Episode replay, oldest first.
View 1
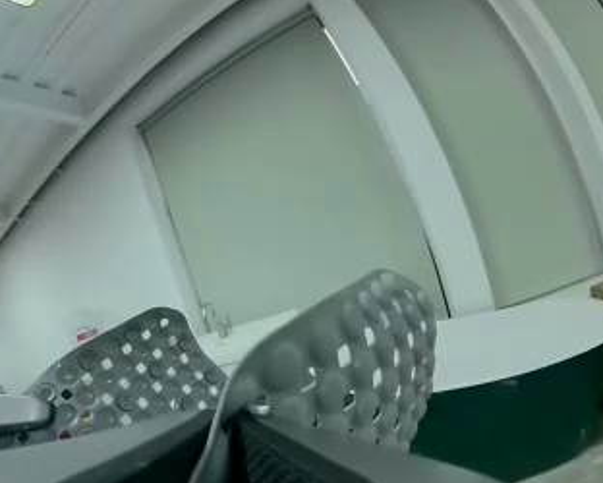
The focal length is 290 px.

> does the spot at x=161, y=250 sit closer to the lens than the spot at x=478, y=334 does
no
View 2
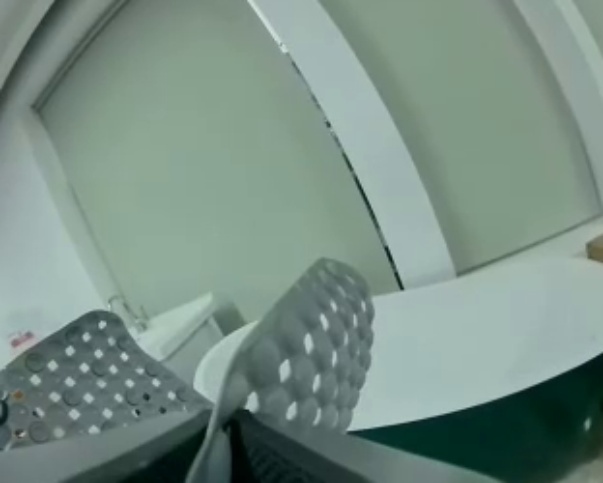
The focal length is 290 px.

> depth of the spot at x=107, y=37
1.27 metres
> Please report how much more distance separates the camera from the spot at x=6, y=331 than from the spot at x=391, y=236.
0.33 metres
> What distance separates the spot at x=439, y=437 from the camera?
0.51 metres
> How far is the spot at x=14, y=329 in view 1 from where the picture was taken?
2.63 metres
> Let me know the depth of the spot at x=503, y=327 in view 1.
1.18 metres
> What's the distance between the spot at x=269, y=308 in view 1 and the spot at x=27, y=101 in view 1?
2.15 metres
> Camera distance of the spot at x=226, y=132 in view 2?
1.28 metres
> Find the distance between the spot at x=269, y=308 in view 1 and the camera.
1.83 metres
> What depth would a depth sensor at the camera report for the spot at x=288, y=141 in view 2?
1.25 metres
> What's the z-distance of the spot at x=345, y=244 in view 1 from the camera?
1.70 metres
